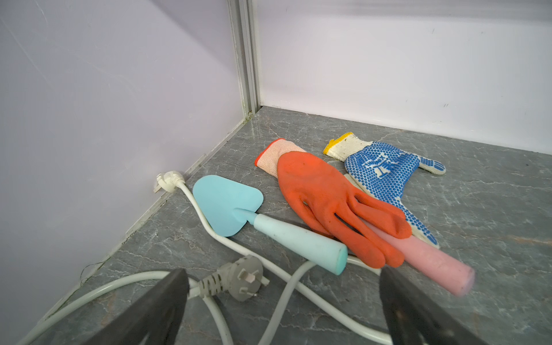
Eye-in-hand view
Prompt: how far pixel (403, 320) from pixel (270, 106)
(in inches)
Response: 19 inches

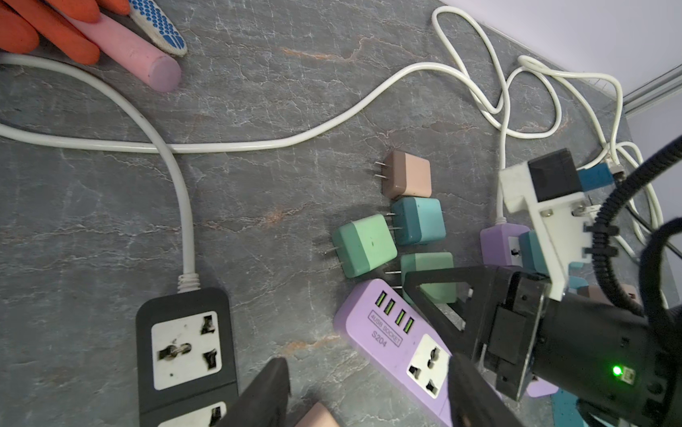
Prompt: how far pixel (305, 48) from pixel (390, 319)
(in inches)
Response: 11 inches

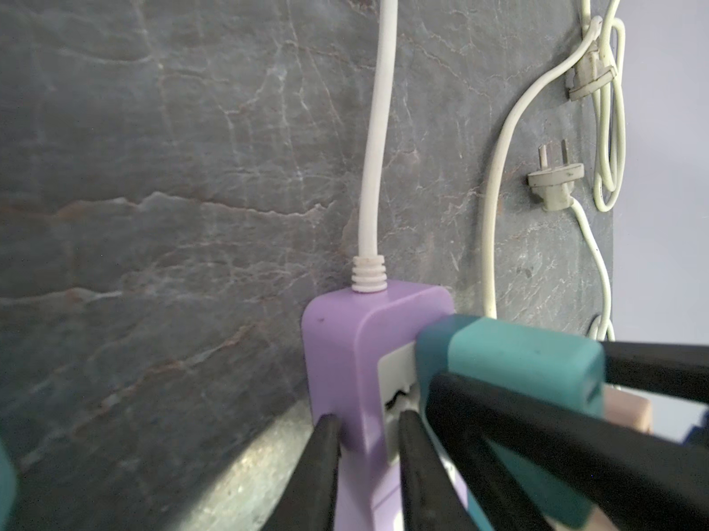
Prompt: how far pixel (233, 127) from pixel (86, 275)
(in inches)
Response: 2 inches

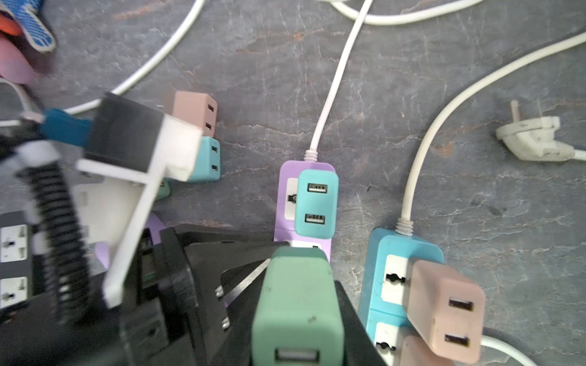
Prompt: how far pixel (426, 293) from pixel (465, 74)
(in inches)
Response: 7 inches

